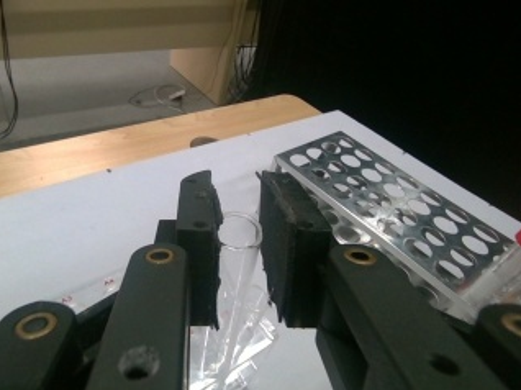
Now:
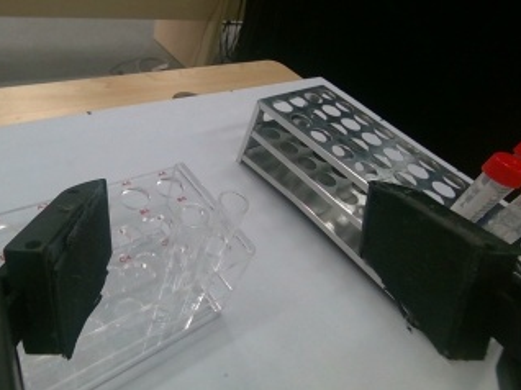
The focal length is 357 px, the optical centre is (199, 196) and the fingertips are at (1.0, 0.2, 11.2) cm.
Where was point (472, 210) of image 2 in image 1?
[508, 275]
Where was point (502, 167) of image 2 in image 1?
out of view
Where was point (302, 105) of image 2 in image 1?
[318, 156]
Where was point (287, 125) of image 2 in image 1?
[304, 180]
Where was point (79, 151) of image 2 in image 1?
[101, 214]
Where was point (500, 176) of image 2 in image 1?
out of view
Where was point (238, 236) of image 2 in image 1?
[262, 325]
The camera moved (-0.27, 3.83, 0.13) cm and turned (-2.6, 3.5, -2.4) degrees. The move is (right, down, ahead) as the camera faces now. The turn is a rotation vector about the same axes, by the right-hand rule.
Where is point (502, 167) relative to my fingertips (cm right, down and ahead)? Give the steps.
Match in image 1: out of view, so can't triangulate
Estimated depth ≈ 19.9 cm
Right of the camera ≈ 17.1 cm
Down from the camera ≈ -1.6 cm
From the fingertips = (right, down, depth) − fingertips = (17.1, -1.6, 19.9) − (1.0, 0.2, 11.2) = (16.1, -1.8, 8.7) cm
Between the fingers? no
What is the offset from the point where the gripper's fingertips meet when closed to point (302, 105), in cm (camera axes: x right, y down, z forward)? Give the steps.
Match in image 1: (318, 156)
Lens distortion: small
With the camera's turn undone = (318, 156) rotated by (2.6, -3.5, 2.4) degrees = (297, 145)
Shift in y = 145 − 105 = 40 px
Pixels from centre = 145 − 196 = -51 px
Depth = (focal length × move down − pixels from centre × move ahead) / shift = (357 × 3.83 − (-51) × 0.13) / 40 = (1367.31 − (-6.63)) / 40 = 1373.94 / 40 = 34.3 cm
Right of the camera = (x − centre x) × depth / focal length = (302 − 199) × 34.3 / 357 = 9.9 cm
Down from the camera = (y − centre y) × depth / focal length = (105 − 196) × 34.3 / 357 = -8.7 cm
From the fingertips = (right, down, depth) − fingertips = (9.9, -8.7, 34.3) − (1.0, 0.2, 11.2) = (8.9, -8.9, 23.1) cm
Between the fingers? no
